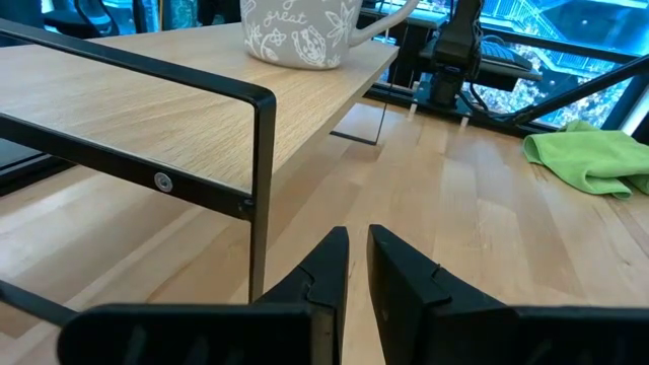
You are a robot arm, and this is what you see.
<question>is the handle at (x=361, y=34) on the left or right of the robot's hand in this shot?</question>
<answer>Right</answer>
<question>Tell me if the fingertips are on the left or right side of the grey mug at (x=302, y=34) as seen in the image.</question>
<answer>Right</answer>
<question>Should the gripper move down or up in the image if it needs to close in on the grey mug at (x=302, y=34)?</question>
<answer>Up</answer>
